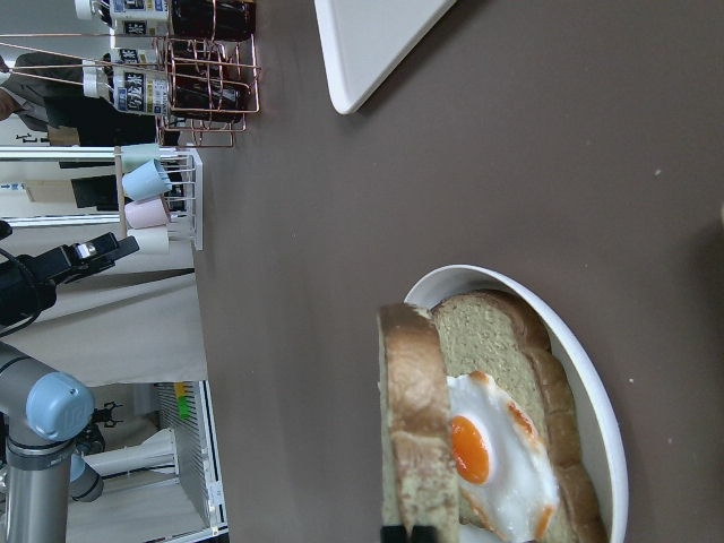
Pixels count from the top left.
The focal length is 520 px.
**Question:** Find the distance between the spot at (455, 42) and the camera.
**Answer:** The camera is 33.1 cm from the spot at (455, 42).

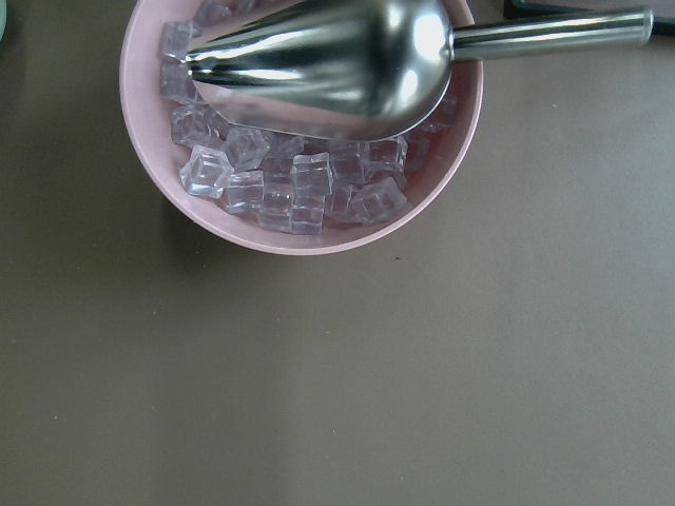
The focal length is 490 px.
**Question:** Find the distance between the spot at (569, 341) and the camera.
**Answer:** The camera is 35.4 cm from the spot at (569, 341).

